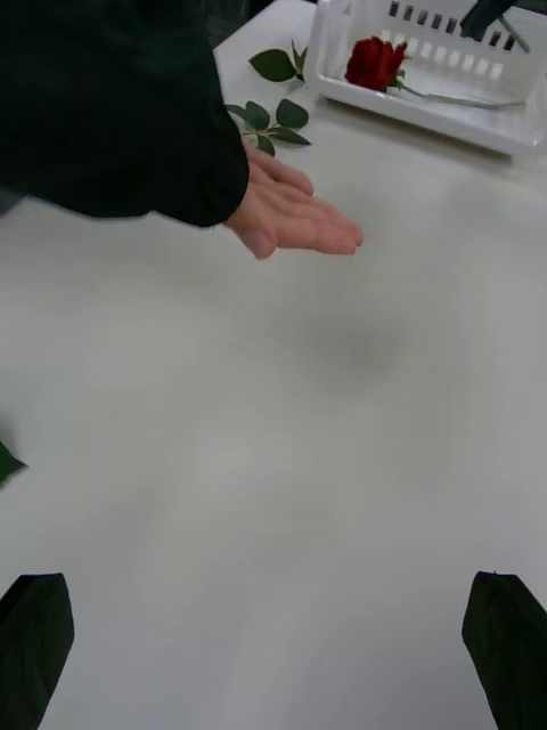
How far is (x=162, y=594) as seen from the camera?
0.27 metres

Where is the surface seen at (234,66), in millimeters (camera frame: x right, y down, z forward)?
(-58, -472, 698)

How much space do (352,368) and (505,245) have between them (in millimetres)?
288

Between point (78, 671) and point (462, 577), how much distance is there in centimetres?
24.5

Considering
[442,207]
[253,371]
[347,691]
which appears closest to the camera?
[347,691]

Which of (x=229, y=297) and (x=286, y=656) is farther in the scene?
(x=229, y=297)

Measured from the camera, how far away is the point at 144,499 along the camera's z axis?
30.2 cm

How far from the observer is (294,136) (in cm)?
59.2

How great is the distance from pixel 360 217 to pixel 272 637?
43.2 cm

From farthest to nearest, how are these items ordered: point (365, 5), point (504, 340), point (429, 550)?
point (365, 5)
point (504, 340)
point (429, 550)

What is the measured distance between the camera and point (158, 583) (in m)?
0.27

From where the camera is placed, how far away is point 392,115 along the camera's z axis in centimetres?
63.4

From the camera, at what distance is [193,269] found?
432 millimetres

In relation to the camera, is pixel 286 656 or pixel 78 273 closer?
pixel 286 656

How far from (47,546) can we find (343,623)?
19.1 cm

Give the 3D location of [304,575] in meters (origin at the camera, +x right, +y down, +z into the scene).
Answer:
(0.022, 0.136, 0.289)

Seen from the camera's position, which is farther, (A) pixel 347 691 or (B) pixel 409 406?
(B) pixel 409 406

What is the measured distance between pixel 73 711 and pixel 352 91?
0.72m

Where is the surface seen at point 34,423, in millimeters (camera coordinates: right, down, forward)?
(-171, 42, 322)

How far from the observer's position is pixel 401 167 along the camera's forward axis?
0.60m

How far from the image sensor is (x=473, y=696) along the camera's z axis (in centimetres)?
26.3

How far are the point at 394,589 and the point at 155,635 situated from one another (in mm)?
153

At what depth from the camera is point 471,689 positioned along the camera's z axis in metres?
0.27
